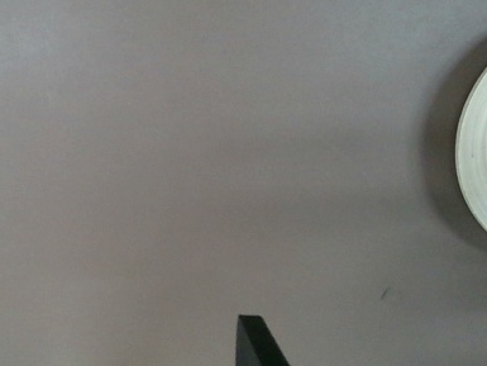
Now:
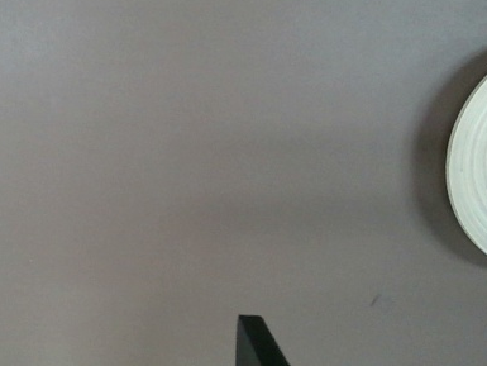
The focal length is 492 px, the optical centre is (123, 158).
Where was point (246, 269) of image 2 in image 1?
[249, 262]
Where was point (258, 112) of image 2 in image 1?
[257, 101]
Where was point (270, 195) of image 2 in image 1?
[272, 186]
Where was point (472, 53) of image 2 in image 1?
[482, 34]
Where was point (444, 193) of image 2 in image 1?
[455, 180]
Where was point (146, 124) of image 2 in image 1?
[143, 117]
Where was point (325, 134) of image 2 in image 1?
[328, 122]
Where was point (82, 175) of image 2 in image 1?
[81, 170]
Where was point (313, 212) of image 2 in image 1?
[317, 202]
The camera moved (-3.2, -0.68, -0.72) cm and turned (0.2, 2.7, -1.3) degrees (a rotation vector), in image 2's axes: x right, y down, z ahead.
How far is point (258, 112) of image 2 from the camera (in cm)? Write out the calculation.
In image 1: (257, 101)
Lens distortion: small
Without the rotation = (257, 101) rotated by (-0.2, -2.7, 1.3) degrees = (234, 106)
Shift in x = 234 - 258 = -24 px
Pixels from centre = 234 - 123 = 111 px
Depth = (focal length * move right - pixels from centre * move ahead) / shift = (492 * (-3.2) - 111 * (-0.72)) / (-24) = (-1574.4 - (-79.92)) / (-24) = -1494.48 / (-24) = 62.3 cm
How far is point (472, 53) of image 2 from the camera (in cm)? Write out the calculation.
In image 1: (482, 34)
Lens distortion: too large to triangulate
Depth ≈ 59.6 cm
